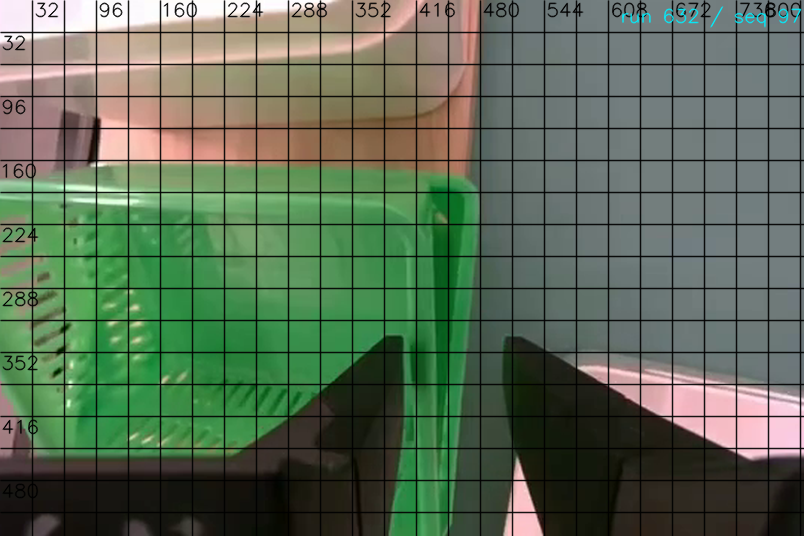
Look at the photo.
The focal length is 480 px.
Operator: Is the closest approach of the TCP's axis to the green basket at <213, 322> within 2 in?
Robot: No.
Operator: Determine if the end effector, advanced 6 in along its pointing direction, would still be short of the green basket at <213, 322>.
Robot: No.
